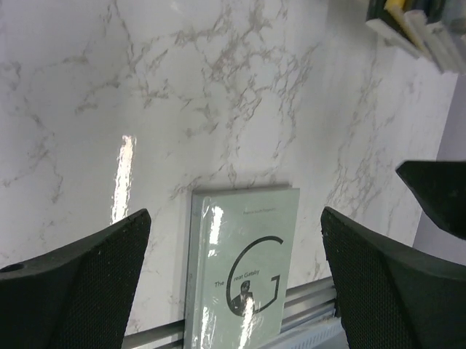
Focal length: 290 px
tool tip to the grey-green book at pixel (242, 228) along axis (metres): 0.075
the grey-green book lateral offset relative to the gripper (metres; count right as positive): 0.007
